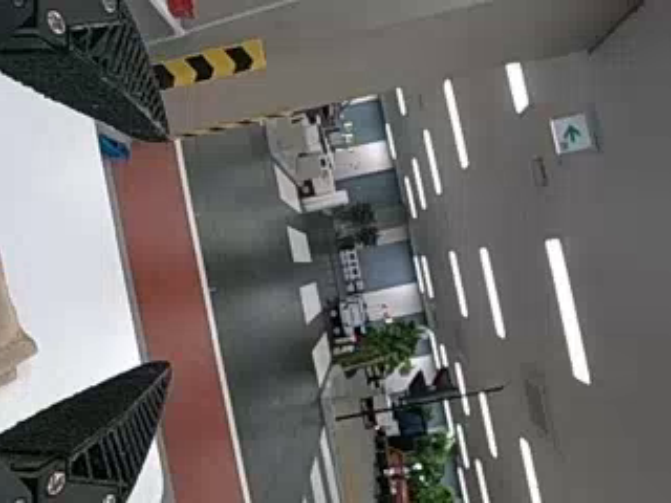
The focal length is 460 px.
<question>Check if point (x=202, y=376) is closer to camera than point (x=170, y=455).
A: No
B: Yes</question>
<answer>A</answer>
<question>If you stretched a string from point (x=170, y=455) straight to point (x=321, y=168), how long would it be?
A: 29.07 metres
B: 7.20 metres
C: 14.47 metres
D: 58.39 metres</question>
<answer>B</answer>
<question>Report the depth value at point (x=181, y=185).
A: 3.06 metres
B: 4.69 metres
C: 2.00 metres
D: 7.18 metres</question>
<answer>A</answer>
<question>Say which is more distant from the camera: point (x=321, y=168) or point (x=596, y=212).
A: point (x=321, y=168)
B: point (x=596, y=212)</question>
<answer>A</answer>
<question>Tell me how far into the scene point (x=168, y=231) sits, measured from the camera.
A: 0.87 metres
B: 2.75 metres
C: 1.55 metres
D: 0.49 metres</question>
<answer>B</answer>
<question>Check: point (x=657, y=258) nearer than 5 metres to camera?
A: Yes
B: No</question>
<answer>A</answer>
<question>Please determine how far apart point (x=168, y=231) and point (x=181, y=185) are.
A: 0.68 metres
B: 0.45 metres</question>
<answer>B</answer>
